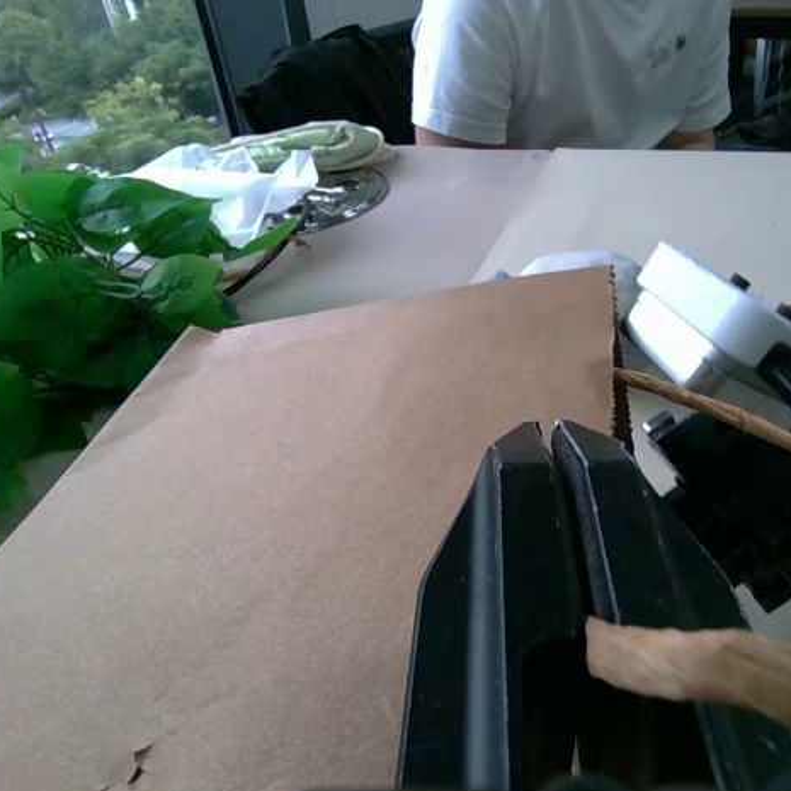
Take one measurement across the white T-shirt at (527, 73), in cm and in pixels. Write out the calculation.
Actual size ≈ 42.8 cm
Edge pixels: (414, 73), (727, 73)
Apparent size = 727 − 414 = 313 px
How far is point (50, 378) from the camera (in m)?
0.354
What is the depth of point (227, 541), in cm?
13.9
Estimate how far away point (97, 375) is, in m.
0.369
